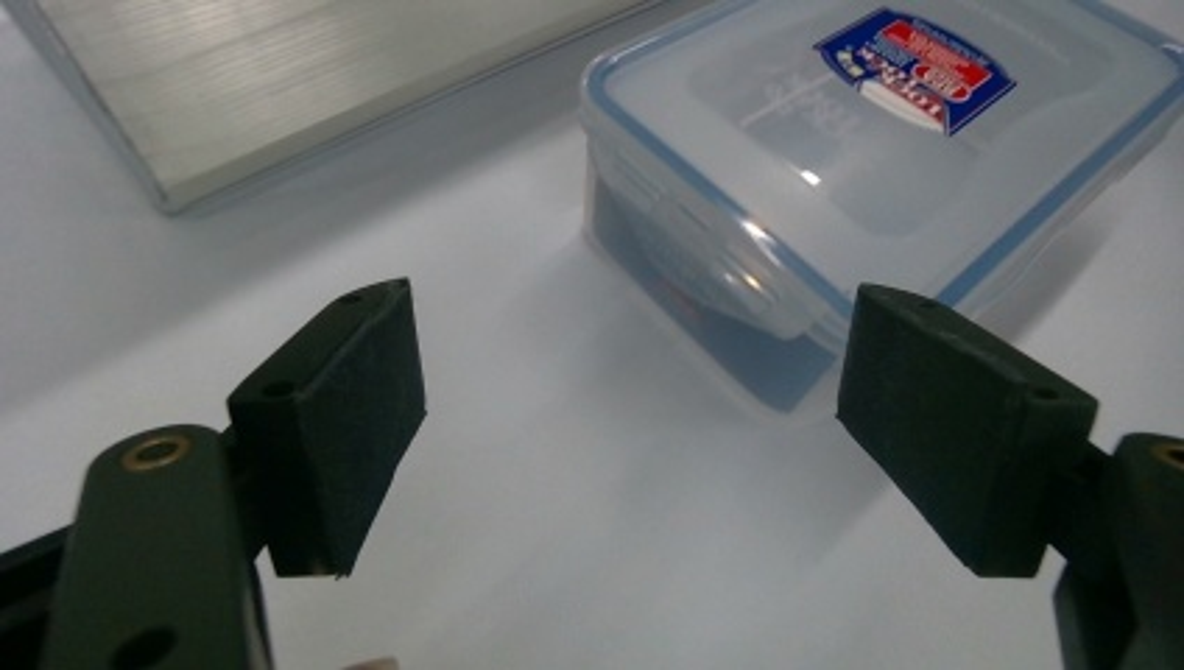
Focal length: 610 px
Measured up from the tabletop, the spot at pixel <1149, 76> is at 7.3 centimeters.
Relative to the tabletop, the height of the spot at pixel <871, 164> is 7.3 centimeters.
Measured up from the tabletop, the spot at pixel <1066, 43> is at 7.5 centimeters.
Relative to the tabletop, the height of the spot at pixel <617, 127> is 6.8 centimeters.
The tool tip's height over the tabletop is 9.1 centimeters.
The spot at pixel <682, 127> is 7.0 centimeters above the tabletop.
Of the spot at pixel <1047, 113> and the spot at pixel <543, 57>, the spot at pixel <543, 57> is lower.
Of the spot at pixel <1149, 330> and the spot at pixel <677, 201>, the spot at pixel <677, 201> is higher.
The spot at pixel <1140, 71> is 7.3 centimeters above the tabletop.
